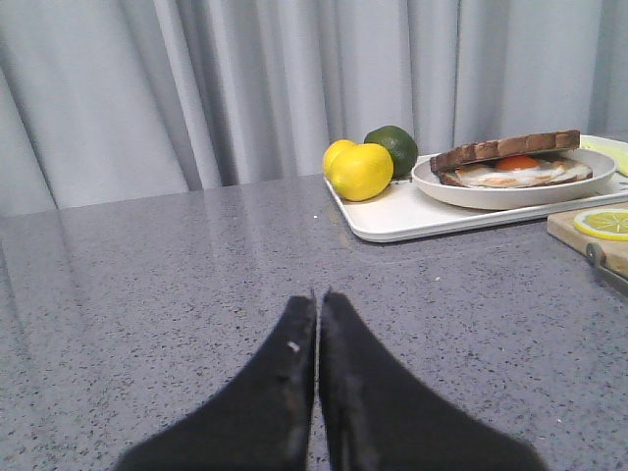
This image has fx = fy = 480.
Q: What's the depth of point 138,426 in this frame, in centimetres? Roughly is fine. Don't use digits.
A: Twenty-five centimetres.
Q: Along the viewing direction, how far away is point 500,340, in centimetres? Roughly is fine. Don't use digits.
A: Twenty-eight centimetres.
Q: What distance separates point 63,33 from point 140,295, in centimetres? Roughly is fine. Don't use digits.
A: Forty-three centimetres.
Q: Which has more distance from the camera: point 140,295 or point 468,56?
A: Point 468,56.
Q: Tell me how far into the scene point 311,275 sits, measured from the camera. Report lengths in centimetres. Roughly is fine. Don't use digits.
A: Thirty-nine centimetres.
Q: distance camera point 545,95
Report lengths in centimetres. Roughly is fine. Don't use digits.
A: Seventy-six centimetres.
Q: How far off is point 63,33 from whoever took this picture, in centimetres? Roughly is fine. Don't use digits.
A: Sixty-three centimetres.
